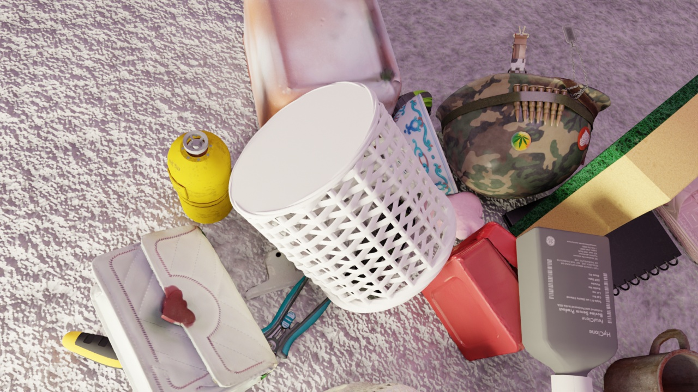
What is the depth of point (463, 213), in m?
0.665
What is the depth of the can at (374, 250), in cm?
65.9
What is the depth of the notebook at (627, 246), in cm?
74.4
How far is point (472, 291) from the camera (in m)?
0.548
